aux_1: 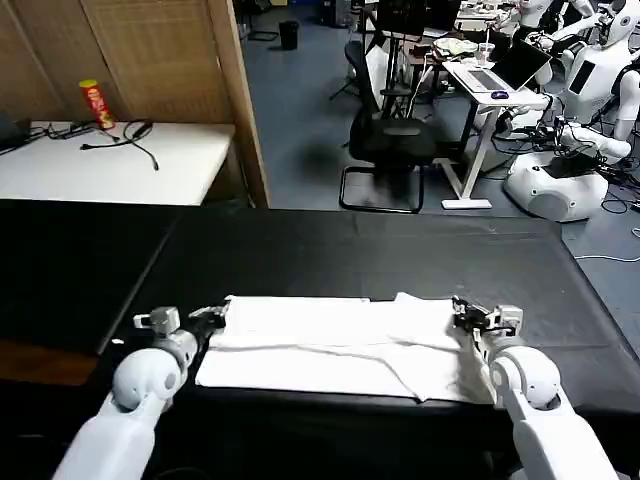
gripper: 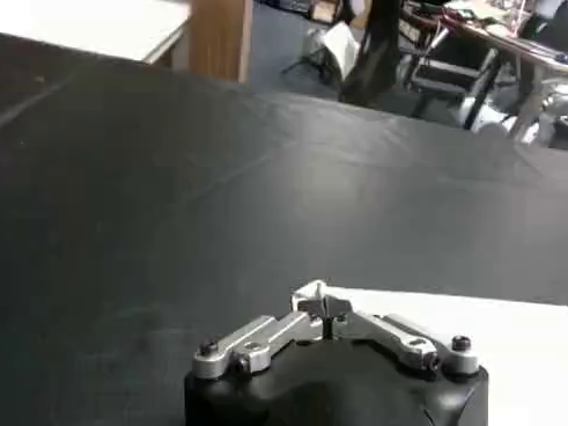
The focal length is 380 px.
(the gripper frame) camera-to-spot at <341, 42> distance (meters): 3.10
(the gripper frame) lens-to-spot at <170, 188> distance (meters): 0.30
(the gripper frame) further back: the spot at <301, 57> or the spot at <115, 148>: spot at <301, 57>
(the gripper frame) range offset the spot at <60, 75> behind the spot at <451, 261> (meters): 0.14
